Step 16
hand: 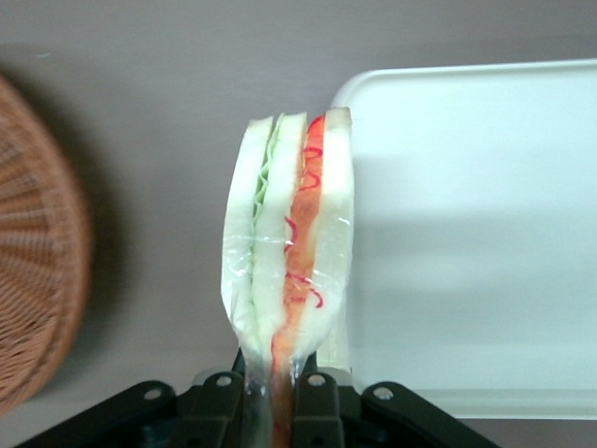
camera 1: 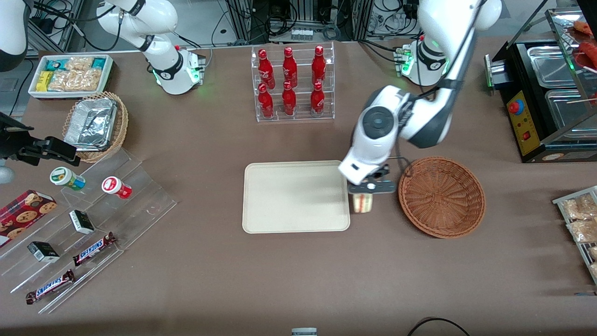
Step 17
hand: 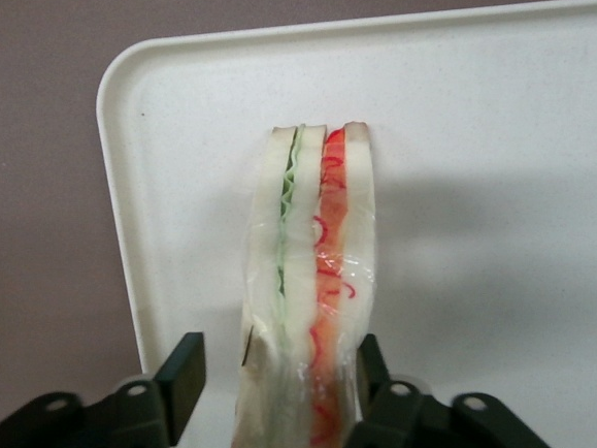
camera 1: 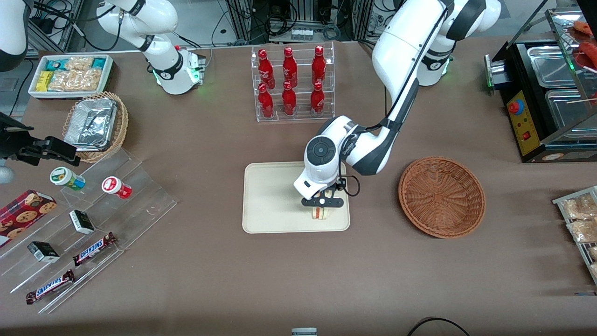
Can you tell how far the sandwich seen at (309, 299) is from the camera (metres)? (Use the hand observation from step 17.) roughly 0.145 m
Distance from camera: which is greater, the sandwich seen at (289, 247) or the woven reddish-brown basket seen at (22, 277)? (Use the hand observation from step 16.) the woven reddish-brown basket
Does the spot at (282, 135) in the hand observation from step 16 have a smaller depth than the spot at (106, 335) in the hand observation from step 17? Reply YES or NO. YES
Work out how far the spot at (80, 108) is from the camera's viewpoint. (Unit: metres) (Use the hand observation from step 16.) roughly 0.310 m
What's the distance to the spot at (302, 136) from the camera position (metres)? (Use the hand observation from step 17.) roughly 0.185 m
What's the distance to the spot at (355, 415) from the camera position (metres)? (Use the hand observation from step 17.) roughly 0.146 m
